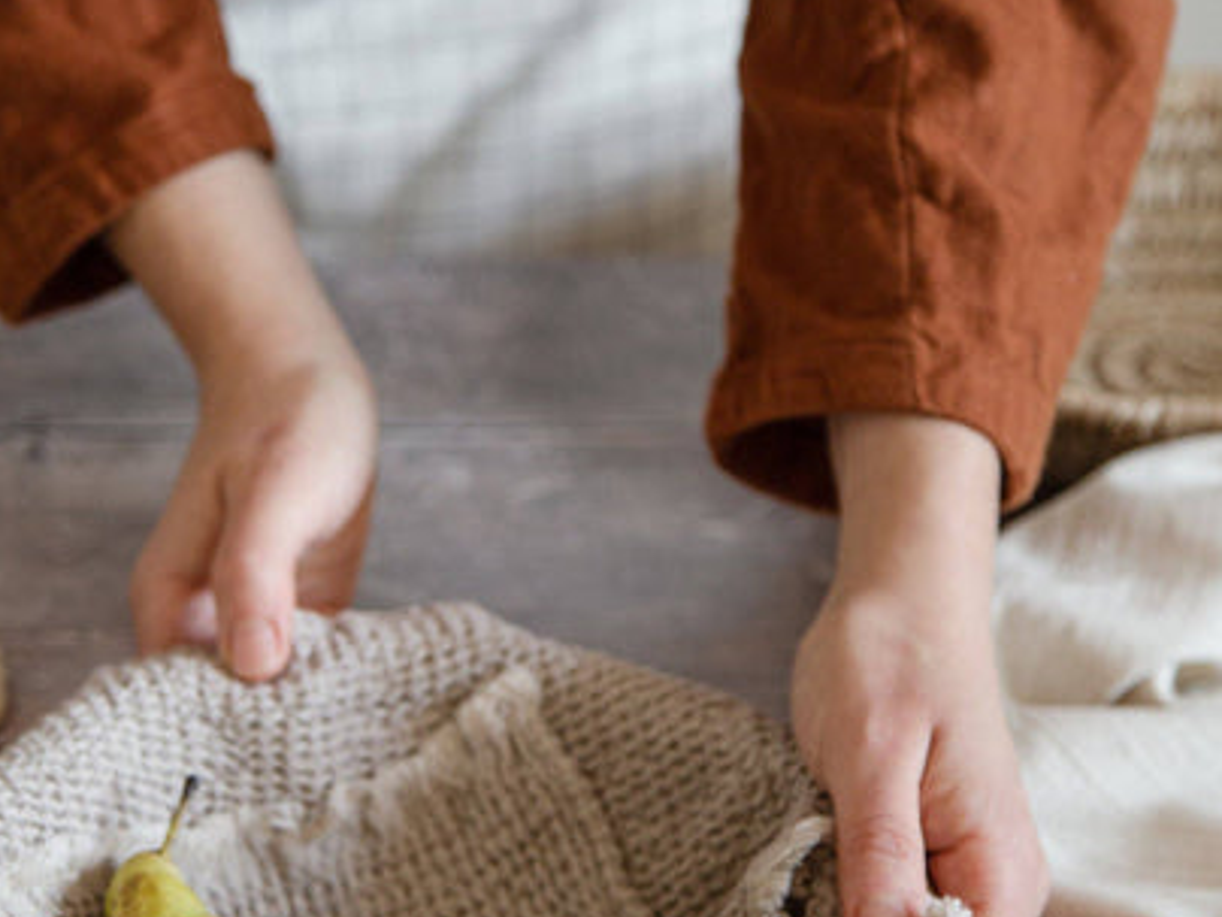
> Longest visible extent of the cuff of sleeve at x=866, y=382 in centimetres? Number only.
11.4
> what depth is the textured linen napkin at x=424, y=870 at
(in centimetres) Number only.
101.3
